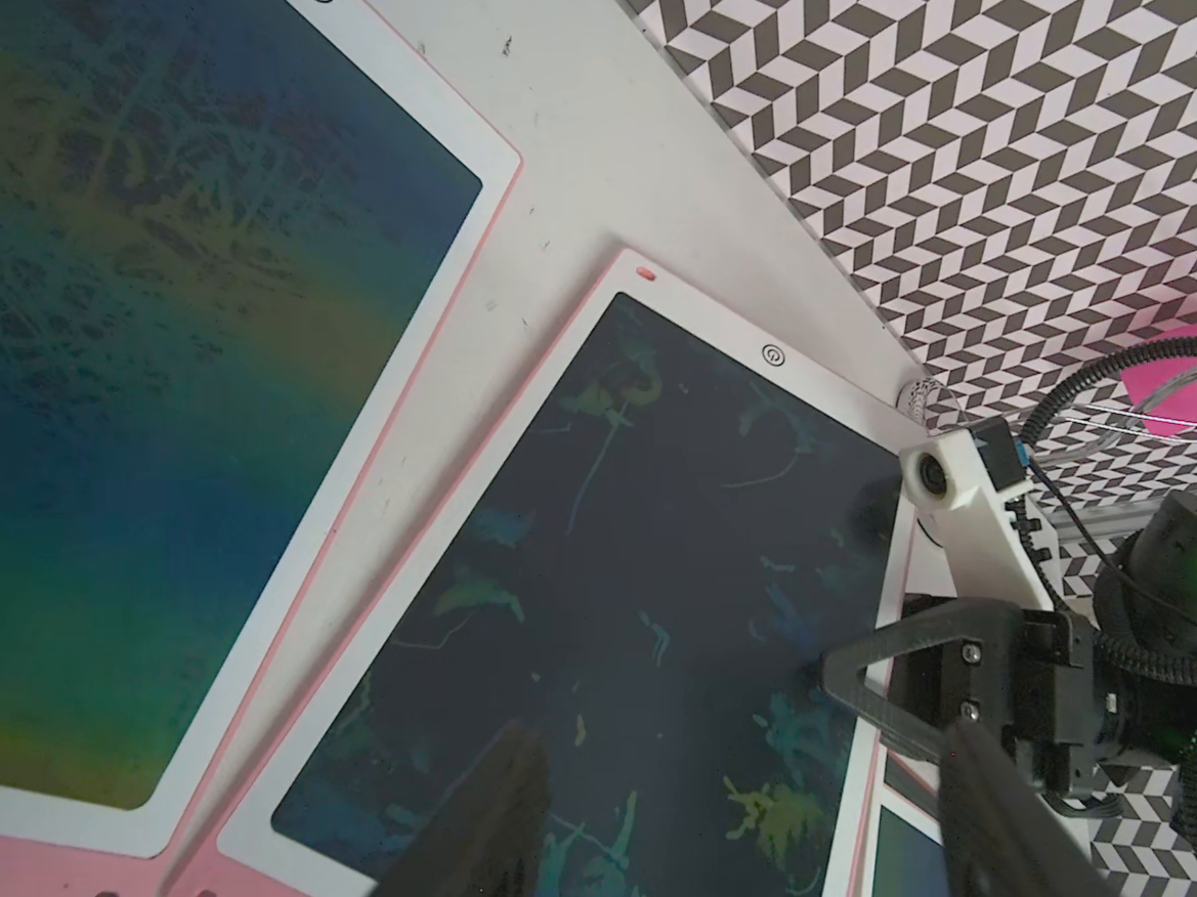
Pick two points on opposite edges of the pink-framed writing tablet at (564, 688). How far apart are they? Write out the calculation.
Actual span ≈ 19.5 cm
Edge pixels: (396, 568), (850, 892)
Apparent span = √((850 - 396)² + (892 - 568)²) = 558 px
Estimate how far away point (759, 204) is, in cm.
50.4
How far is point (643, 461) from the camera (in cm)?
29.5
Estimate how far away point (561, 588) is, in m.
0.253
